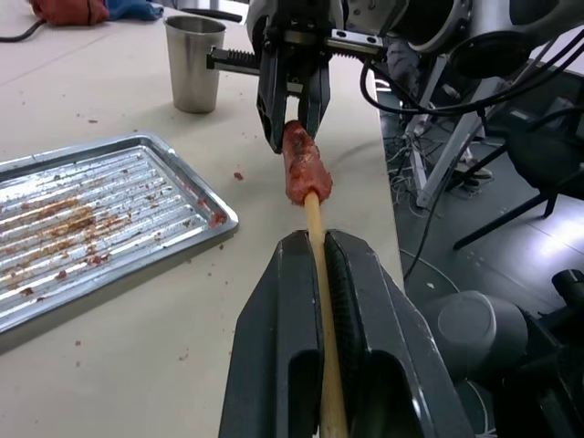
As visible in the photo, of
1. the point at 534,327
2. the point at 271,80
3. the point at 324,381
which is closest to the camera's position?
the point at 324,381

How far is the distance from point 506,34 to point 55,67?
462 millimetres

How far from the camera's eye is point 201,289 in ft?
0.676

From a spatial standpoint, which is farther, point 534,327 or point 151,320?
point 534,327

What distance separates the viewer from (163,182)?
10.71 inches

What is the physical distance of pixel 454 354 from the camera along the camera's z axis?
367mm

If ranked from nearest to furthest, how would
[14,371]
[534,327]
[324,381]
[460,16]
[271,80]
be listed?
1. [324,381]
2. [14,371]
3. [271,80]
4. [460,16]
5. [534,327]

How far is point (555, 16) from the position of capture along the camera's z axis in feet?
0.866

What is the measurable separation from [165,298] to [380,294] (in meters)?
0.158

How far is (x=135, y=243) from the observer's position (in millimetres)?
222

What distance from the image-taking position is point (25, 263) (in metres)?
0.198

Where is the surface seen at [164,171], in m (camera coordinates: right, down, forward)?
(-0.101, -0.040, 0.283)

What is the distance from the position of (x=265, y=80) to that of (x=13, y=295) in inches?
7.15

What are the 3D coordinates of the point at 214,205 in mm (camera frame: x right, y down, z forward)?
(-56, -11, 258)

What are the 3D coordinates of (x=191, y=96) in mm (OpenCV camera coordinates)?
(-106, -131, 373)

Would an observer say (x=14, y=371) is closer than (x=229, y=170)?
Yes

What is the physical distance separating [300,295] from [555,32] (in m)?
0.331

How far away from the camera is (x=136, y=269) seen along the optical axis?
203 mm

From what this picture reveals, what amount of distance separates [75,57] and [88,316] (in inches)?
15.49

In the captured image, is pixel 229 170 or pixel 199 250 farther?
pixel 229 170

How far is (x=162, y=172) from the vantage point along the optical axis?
0.923ft

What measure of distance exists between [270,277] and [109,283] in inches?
5.99

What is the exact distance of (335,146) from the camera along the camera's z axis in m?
0.372
